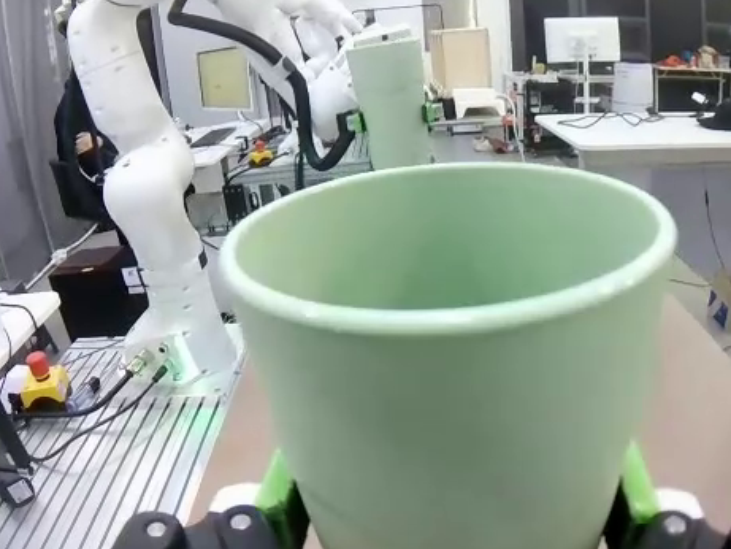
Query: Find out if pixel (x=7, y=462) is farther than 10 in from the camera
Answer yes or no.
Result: Yes.
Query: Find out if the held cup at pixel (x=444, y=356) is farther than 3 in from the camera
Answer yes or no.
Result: No.
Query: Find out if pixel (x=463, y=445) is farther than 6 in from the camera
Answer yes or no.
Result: No.
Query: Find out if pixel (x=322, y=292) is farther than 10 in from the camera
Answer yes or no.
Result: No.
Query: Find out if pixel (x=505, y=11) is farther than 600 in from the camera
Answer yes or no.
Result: No.
